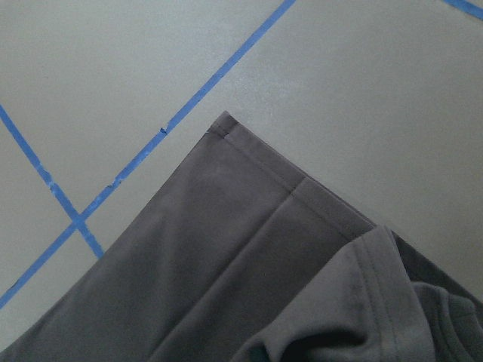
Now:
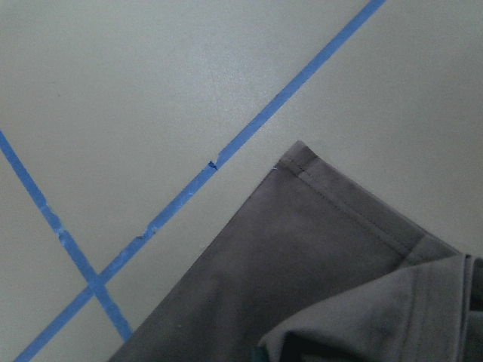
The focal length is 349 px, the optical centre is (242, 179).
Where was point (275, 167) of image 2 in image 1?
[207, 131]
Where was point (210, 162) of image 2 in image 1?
[161, 129]
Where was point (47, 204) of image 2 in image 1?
[40, 164]
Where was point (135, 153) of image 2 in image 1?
[106, 123]
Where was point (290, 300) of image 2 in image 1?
[212, 225]
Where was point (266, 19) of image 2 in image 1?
[208, 14]
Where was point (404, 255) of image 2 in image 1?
[290, 191]
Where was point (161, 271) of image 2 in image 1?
[124, 210]
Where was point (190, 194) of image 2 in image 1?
[146, 153]
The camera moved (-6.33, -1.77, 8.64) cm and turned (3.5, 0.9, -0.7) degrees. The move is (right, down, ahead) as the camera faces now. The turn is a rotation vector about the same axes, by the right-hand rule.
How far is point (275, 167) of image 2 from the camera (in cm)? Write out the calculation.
Same point in image 1: (207, 131)
Lens distortion: small
Without the rotation = (207, 131) rotated by (-3.5, -0.9, 0.7) degrees = (202, 152)
Shift in x = 202 - 275 = -73 px
Pixels from centre = 202 - 242 = -40 px
Depth = (focal length * move right - pixels from centre * move ahead) / shift = (349 * (-6.33) - (-40) * 8.64) / (-73) = (-2209.17 - (-345.6)) / (-73) = -1863.57 / (-73) = 25.5 cm
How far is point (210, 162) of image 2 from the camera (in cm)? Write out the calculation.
Same point in image 1: (161, 129)
Lens distortion: small
Without the rotation = (161, 129) rotated by (-3.5, -0.9, 0.7) degrees = (156, 149)
Shift in x = 156 - 210 = -54 px
Pixels from centre = 156 - 242 = -86 px
Depth = (focal length * move right - pixels from centre * move ahead) / shift = (349 * (-6.33) - (-86) * 8.64) / (-54) = (-2209.17 - (-743.04)) / (-54) = -1466.13 / (-54) = 27.2 cm
